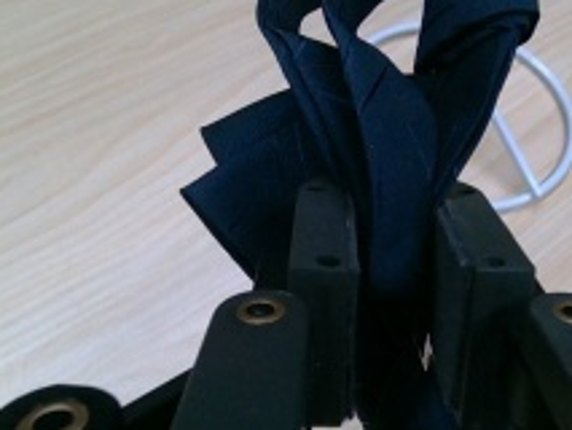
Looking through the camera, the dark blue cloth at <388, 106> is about 9.9 cm away.
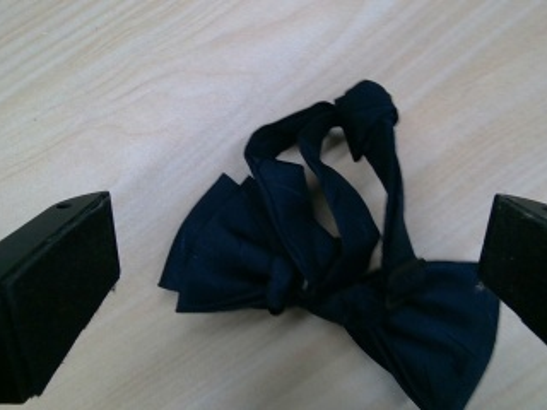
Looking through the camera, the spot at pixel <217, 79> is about 15.4 cm away.
